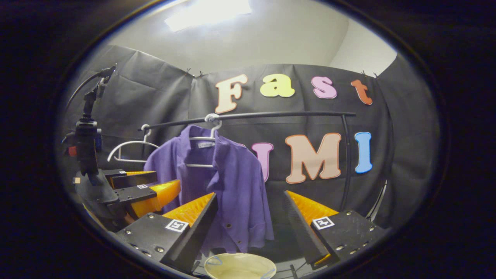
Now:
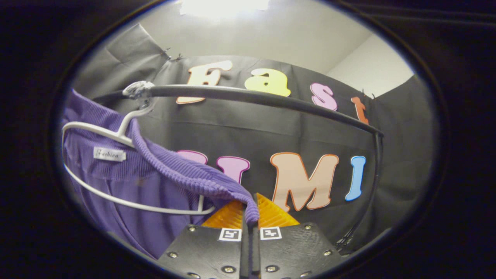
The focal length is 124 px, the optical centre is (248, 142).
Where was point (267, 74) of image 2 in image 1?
[275, 79]
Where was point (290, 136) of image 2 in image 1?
[298, 123]
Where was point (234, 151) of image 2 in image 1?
[261, 139]
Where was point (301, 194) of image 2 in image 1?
[313, 165]
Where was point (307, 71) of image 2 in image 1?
[307, 67]
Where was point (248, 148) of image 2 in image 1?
[271, 136]
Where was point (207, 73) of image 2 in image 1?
[231, 87]
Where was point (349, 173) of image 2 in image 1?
[355, 147]
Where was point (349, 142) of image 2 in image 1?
[351, 121]
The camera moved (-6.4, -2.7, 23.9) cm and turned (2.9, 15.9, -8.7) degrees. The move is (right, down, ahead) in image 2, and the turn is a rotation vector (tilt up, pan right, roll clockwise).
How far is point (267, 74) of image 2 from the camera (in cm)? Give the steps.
In image 1: (275, 79)
Lens distortion: too large to triangulate
Depth ≈ 58.9 cm
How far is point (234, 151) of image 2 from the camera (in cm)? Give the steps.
In image 1: (261, 139)
Lens distortion: small
Corrected for the turn = (261, 139) rotated by (-2.9, -15.9, 8.7) degrees = (226, 145)
Parallax in x = 226 - 234 = -8 px, too small to triangulate
Depth ≈ 44.8 cm
